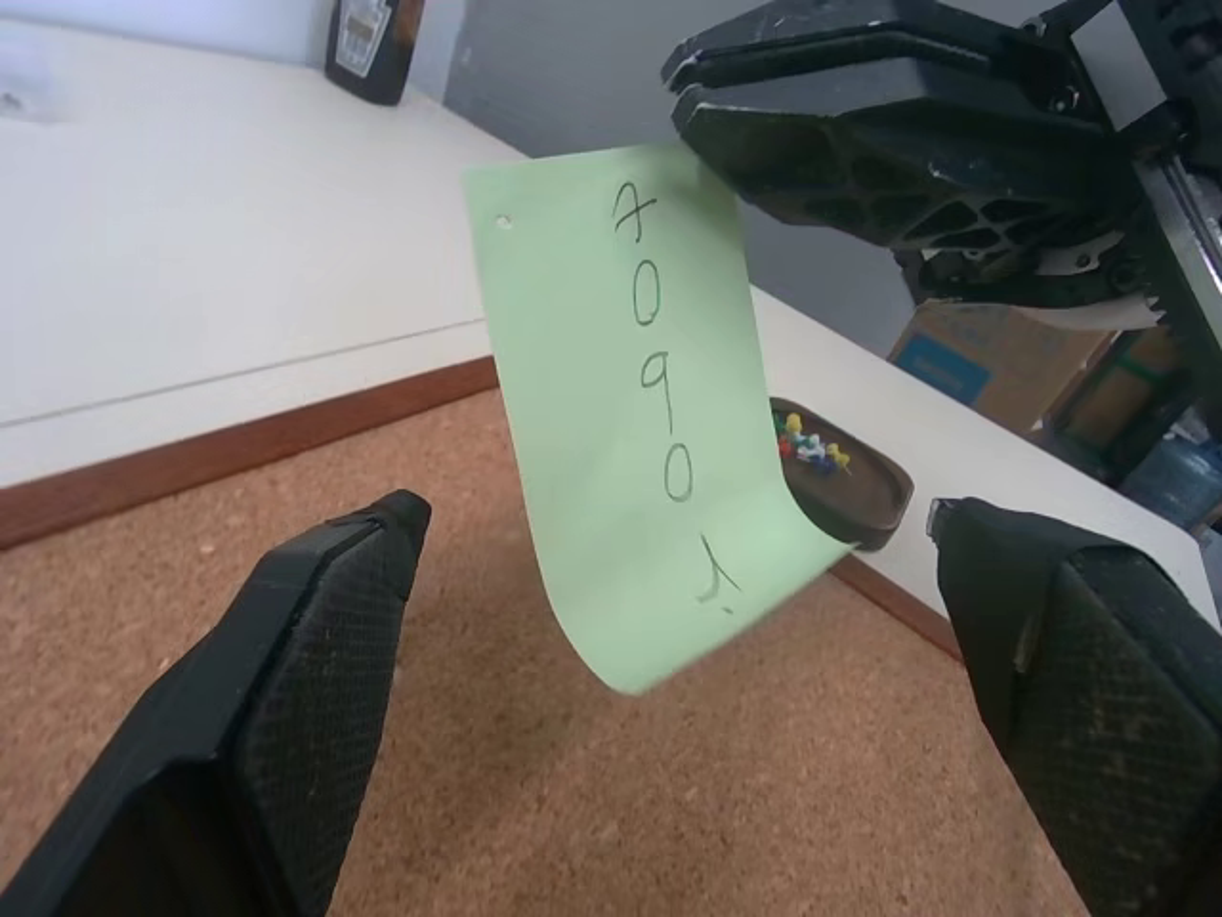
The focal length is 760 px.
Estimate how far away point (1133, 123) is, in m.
0.110
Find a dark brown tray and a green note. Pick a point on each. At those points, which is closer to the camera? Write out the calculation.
Dark brown tray: at (860, 507), depth ≈ 34.7 cm
Green note: at (673, 533), depth ≈ 12.8 cm
Depths: 12.8 < 34.7
Closer to the camera: green note
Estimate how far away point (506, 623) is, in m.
0.206
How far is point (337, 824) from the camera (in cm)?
7.2
